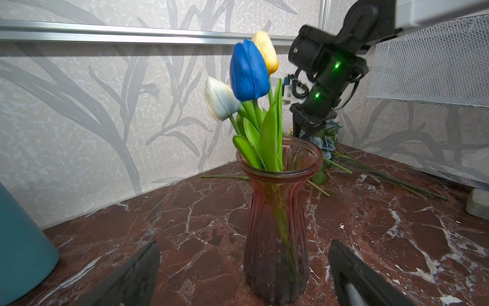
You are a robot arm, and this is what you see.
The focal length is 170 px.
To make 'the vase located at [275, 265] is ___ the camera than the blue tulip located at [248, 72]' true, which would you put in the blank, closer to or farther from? farther from
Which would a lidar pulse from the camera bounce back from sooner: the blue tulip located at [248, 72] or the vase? the blue tulip
